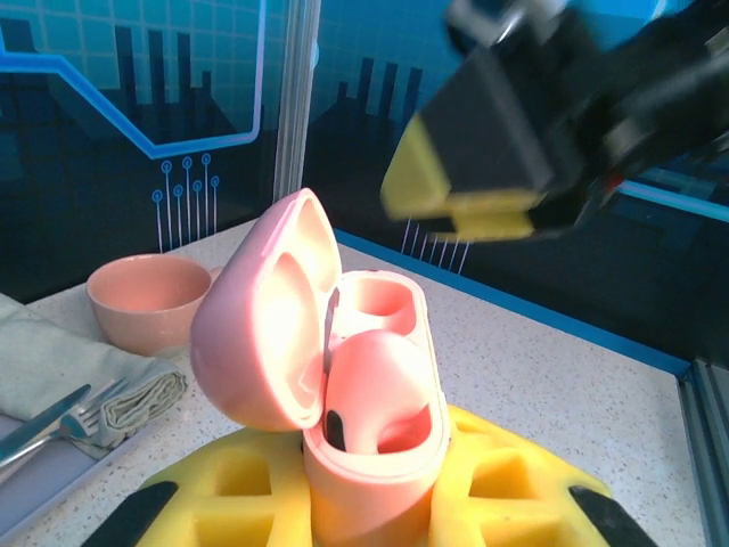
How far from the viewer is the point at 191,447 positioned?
376 mm

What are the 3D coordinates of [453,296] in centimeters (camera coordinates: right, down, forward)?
(13.7, 3.7, 68.1)

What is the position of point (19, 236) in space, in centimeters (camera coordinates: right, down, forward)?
(-37.6, -4.0, 47.9)

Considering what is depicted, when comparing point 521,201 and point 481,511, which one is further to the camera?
point 521,201

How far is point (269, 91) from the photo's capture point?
745 millimetres

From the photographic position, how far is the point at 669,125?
172mm

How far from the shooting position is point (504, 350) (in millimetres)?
579

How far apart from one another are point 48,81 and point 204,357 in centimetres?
53.6

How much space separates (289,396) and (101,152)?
57.9 cm

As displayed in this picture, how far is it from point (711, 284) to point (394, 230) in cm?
47.3

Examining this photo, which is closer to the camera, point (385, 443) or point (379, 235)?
point (385, 443)

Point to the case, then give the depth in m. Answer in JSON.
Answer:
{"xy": [365, 450], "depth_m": 0.069}

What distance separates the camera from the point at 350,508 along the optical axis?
0.216 feet

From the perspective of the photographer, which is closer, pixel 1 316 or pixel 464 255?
pixel 1 316

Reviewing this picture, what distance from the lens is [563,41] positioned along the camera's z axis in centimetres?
16.1

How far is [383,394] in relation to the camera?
6.9 cm

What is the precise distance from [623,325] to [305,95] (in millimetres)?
640

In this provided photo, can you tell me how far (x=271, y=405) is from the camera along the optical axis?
0.061 metres
